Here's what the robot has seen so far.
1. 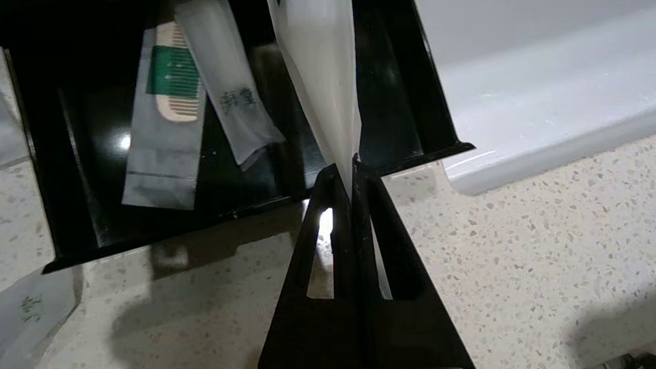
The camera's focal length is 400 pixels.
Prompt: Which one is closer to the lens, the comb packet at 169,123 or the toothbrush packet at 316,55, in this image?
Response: It looks like the toothbrush packet is nearer.

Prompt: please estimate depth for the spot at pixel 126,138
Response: 0.223m or so.

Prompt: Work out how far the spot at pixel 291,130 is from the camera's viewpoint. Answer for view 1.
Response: 0.236m.

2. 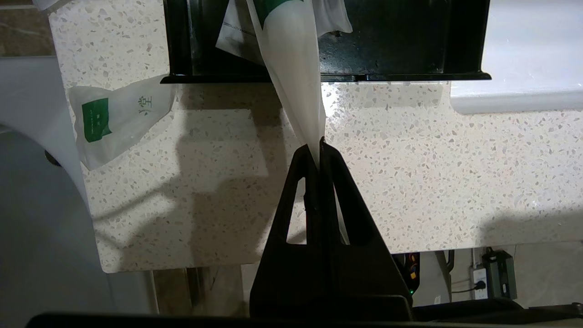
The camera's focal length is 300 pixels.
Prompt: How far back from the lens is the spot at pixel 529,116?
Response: Close to 0.259m.

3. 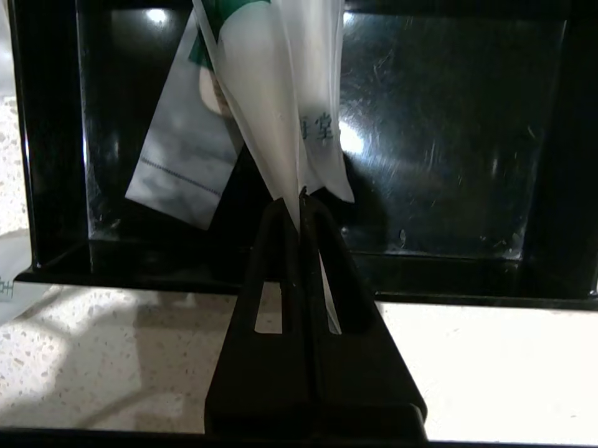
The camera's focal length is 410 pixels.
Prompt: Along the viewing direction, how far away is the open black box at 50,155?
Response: It's roughly 0.145m from the lens.

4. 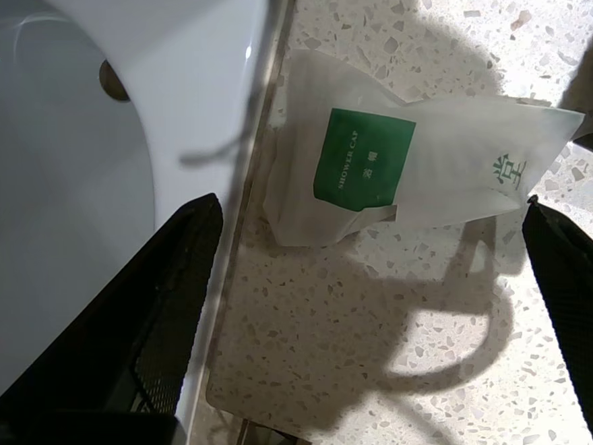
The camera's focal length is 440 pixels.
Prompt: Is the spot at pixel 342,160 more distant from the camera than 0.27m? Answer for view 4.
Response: Nope

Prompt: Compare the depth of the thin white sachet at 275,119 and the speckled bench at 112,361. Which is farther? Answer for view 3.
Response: the speckled bench

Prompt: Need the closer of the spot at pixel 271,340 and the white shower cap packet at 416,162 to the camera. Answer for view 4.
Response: I'd say the white shower cap packet at 416,162.

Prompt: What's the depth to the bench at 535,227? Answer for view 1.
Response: It's about 0.265m away.

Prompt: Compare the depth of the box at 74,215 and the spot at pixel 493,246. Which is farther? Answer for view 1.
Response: It's the spot at pixel 493,246.

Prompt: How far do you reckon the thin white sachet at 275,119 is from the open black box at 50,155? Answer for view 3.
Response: That's roughly 0.086m.

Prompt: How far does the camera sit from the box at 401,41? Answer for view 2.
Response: Approximately 0.224m.

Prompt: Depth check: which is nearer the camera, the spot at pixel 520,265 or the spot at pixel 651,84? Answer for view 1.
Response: Should be the spot at pixel 520,265.

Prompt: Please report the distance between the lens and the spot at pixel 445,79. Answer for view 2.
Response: Approximately 0.200m.

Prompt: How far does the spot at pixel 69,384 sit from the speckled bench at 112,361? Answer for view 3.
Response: Straight line: 0.029m.

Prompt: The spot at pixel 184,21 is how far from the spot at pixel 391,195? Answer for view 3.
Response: They're about 0.111m apart.

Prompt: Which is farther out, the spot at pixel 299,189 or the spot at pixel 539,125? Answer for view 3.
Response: The spot at pixel 539,125, by depth.

